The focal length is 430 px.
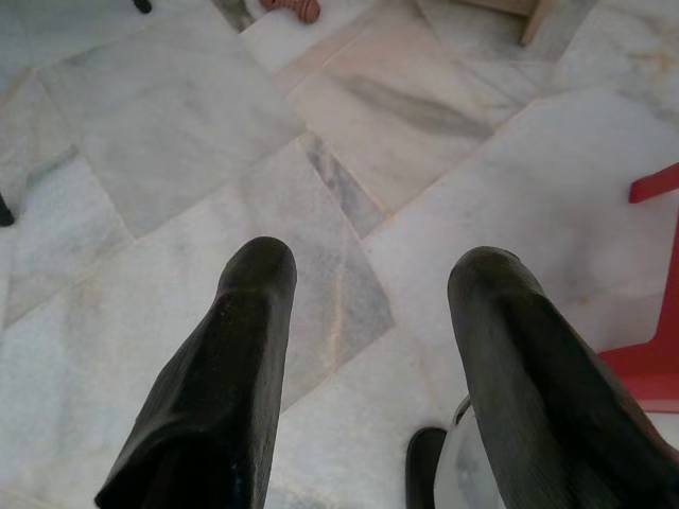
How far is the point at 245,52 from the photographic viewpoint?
0.752 meters

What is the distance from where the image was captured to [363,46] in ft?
2.444

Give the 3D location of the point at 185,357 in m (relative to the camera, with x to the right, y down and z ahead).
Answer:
(-0.023, 0.015, 0.062)

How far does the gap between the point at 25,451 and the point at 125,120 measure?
0.515 m

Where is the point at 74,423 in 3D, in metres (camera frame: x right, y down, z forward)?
(-0.356, 0.224, 0.572)

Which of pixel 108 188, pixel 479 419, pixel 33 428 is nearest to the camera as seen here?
pixel 479 419

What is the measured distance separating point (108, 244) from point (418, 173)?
48.2 cm

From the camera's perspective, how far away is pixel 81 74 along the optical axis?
0.771m

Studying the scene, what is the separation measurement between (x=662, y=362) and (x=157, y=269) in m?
0.642

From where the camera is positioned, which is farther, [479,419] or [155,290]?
[155,290]

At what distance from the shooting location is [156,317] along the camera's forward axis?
61.1 centimetres

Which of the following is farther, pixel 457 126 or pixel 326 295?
pixel 457 126

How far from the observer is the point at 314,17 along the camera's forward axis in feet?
2.470

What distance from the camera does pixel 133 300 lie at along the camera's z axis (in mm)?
619

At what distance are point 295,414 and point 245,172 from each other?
366 millimetres

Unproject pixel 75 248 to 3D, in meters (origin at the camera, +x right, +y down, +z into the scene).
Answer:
(-0.400, -0.011, 0.645)

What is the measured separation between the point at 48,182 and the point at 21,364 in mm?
281

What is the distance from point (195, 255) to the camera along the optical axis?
636 millimetres

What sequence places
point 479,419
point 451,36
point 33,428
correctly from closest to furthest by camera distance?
point 479,419 → point 33,428 → point 451,36

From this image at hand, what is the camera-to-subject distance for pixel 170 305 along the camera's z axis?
2.018 feet

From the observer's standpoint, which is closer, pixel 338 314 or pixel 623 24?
pixel 338 314

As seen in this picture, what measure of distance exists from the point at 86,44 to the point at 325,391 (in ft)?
2.511

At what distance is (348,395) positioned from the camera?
22.37 inches
